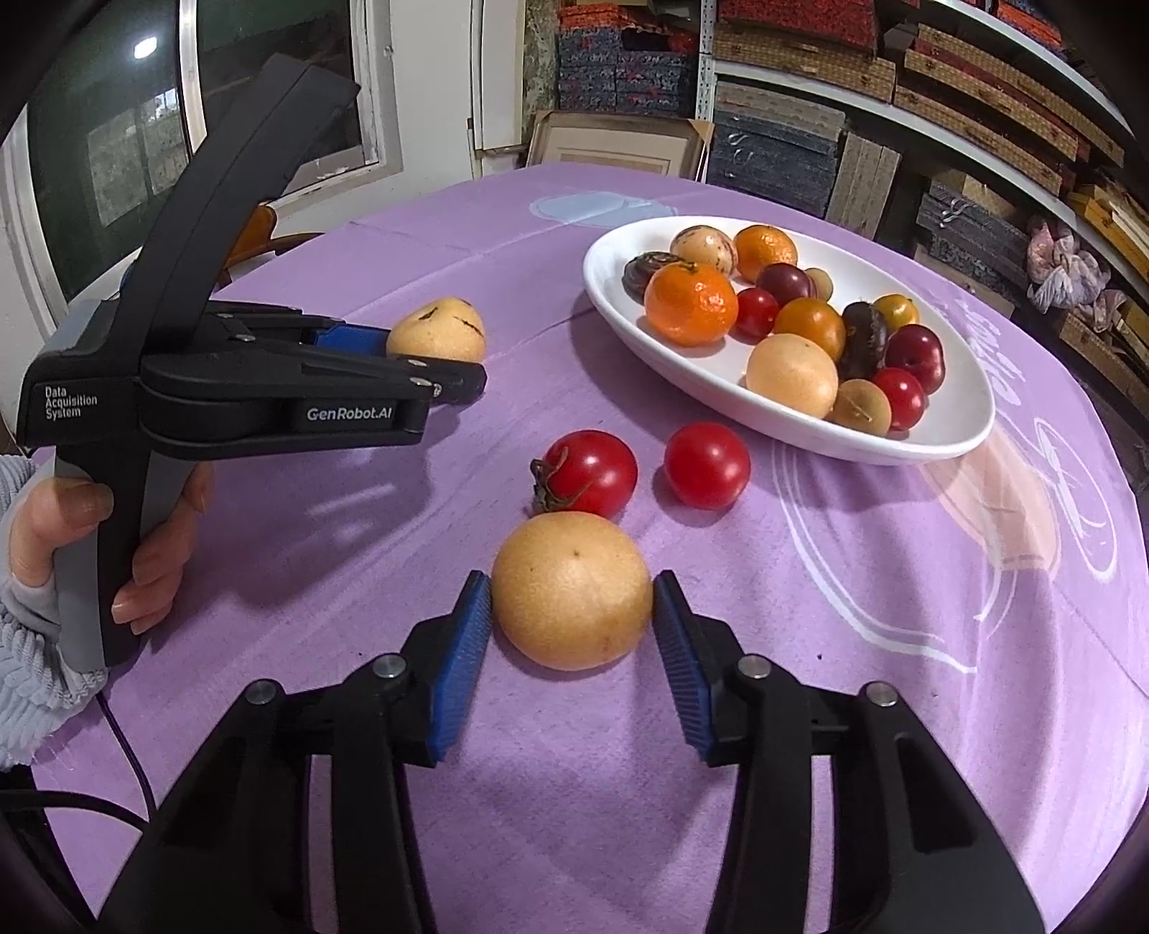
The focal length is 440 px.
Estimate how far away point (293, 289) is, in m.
0.305
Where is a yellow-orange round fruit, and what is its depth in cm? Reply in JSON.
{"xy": [811, 319], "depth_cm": 17.9}
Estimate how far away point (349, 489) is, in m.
0.163
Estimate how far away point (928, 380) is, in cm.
17.2
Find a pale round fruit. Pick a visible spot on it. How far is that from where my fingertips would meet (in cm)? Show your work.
Where the fingertips would meet: at (573, 595), depth: about 12.9 cm
Pale round fruit: at (572, 591), depth: about 10.4 cm
Ahead = object depth - fingertip depth = 10.4 - 12.9 = -2.5 cm
Right of the fingertips: about 0.0 cm
Down from the fingertips: about -0.8 cm
Distance = sqrt(ahead^2 + right^2 + down^2) = sqrt((-2.5)^2 + 0.0^2 + (-0.8)^2) = 2.6 cm
